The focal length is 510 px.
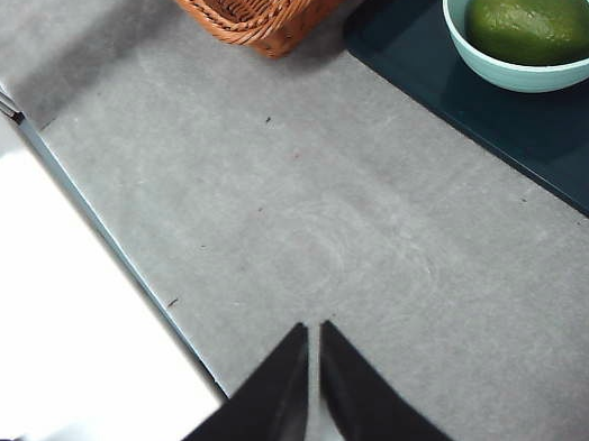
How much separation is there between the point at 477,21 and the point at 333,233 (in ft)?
0.56

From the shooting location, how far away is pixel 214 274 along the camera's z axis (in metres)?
0.37

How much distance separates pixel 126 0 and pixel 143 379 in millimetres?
363

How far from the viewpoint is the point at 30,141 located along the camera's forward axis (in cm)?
46.9

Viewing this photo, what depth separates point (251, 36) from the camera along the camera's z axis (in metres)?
0.35

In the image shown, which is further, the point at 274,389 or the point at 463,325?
the point at 463,325

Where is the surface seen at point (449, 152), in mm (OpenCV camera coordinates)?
(108, -48, 352)

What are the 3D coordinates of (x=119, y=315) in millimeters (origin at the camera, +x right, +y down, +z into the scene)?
(-126, 69, 373)

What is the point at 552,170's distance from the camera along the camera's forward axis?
323 millimetres

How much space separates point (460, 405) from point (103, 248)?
0.28 meters

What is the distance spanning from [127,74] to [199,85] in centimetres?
7.6

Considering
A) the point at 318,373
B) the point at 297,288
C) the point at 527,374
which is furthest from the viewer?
the point at 297,288

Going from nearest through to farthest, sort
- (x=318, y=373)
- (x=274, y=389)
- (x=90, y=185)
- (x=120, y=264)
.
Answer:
(x=274, y=389), (x=318, y=373), (x=120, y=264), (x=90, y=185)

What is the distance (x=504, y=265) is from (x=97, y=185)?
0.32m

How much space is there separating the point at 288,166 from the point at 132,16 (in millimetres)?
242

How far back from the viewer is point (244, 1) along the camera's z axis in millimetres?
452

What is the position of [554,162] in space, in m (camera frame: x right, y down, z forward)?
(0.169, -0.038, 0.325)

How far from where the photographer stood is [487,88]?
359 millimetres

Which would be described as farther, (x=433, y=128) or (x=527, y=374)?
(x=433, y=128)

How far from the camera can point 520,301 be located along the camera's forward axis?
11.93 inches

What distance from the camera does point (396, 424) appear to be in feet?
0.25

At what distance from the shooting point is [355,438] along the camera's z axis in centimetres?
7.5

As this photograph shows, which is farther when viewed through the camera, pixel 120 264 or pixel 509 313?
pixel 120 264
